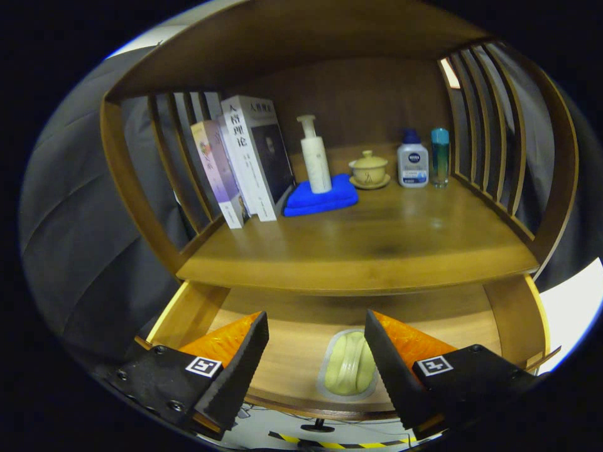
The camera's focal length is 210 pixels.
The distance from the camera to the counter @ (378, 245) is 248mm.
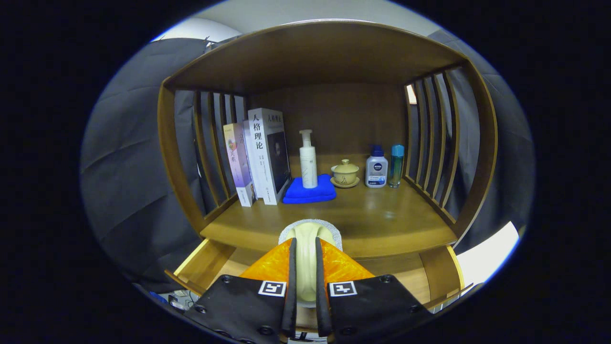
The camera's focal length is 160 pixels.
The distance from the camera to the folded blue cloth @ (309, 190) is 400mm.
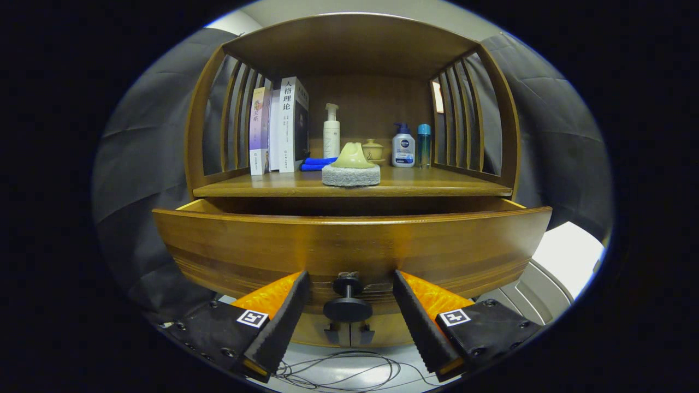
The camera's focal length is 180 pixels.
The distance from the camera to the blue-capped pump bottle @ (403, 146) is 444mm.
